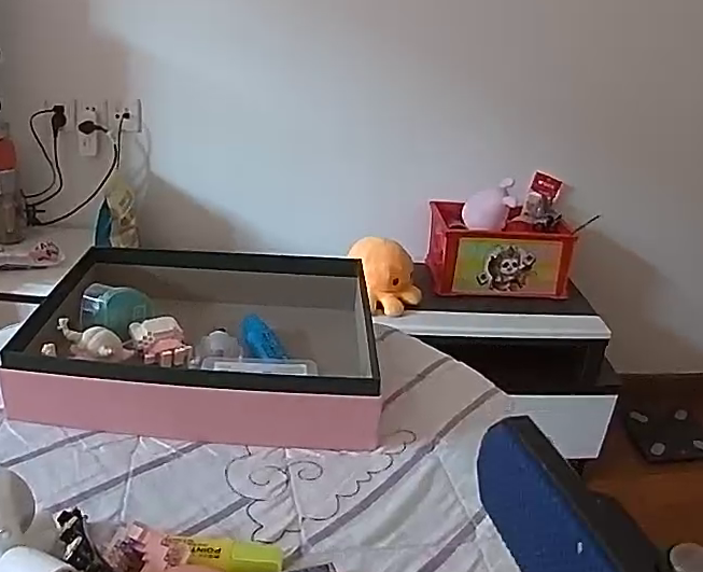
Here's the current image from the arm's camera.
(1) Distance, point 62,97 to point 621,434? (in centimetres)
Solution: 176.2cm.
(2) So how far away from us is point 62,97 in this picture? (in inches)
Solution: 59.9in.
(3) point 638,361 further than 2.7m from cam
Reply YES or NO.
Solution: NO.
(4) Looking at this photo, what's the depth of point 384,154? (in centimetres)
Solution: 162.8cm.
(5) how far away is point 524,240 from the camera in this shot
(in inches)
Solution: 59.2in.
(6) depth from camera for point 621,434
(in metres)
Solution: 1.743m.
